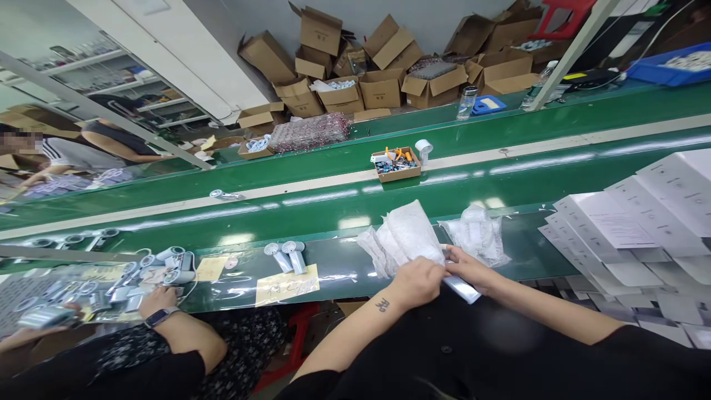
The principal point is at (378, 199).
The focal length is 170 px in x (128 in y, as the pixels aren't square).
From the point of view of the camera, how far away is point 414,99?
7.586ft

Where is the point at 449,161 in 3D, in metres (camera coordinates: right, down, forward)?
(0.337, -0.244, 0.833)

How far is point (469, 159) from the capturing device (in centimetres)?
82.0

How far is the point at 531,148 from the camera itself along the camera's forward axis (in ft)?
2.60

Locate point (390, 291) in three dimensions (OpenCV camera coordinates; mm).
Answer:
(21, 220, 316)

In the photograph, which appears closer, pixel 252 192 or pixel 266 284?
pixel 266 284

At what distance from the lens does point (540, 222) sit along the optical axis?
2.014 feet

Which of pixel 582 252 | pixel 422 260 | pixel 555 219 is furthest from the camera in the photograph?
pixel 555 219

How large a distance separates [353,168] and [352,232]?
88.6 cm

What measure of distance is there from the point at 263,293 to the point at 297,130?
1.11 m

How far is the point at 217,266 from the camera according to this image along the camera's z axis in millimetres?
702

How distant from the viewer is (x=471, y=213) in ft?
1.76

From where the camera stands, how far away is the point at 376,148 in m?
1.17

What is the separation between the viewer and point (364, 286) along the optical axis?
56.3cm

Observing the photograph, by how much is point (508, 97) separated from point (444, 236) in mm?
1169

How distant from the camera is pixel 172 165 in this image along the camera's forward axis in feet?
4.62

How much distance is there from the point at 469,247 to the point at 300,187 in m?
0.79

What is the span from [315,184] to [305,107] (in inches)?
106.68

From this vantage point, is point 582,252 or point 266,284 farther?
point 266,284

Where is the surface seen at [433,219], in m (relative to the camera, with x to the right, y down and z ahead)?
(0.213, 0.106, 0.689)

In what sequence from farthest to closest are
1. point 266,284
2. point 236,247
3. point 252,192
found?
point 252,192, point 236,247, point 266,284

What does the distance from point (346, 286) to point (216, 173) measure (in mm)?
1505

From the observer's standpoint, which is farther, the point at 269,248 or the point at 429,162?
the point at 429,162
